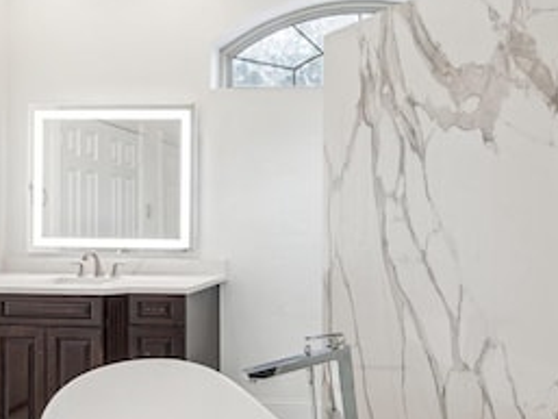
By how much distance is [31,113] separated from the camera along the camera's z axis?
12.3 ft

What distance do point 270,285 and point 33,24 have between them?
2.05 m

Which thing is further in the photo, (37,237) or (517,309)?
(37,237)

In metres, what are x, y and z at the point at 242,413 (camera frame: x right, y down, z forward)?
(-0.10, 0.64, 1.91)

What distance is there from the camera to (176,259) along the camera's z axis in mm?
3571

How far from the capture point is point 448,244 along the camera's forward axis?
1.73 metres

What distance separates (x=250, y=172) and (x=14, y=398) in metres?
1.64

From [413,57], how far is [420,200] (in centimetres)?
45

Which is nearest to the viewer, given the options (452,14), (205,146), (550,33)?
(550,33)

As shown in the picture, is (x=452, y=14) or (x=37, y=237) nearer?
(x=452, y=14)

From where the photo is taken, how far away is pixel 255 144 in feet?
11.6

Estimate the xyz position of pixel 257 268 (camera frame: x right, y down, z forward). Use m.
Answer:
(-0.10, 0.34, 3.50)

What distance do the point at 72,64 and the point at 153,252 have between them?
3.92 ft

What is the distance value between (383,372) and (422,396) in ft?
0.60

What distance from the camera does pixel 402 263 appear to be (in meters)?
1.89

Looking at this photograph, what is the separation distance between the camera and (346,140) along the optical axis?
85.4 inches

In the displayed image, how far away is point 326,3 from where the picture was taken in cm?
358

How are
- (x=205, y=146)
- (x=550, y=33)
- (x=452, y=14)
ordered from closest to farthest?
(x=550, y=33), (x=452, y=14), (x=205, y=146)

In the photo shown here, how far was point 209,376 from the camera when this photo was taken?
207 centimetres

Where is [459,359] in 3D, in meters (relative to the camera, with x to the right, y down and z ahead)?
(0.53, 0.44, 1.69)

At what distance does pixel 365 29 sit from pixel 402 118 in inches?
15.0

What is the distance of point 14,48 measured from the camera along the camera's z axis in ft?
12.5
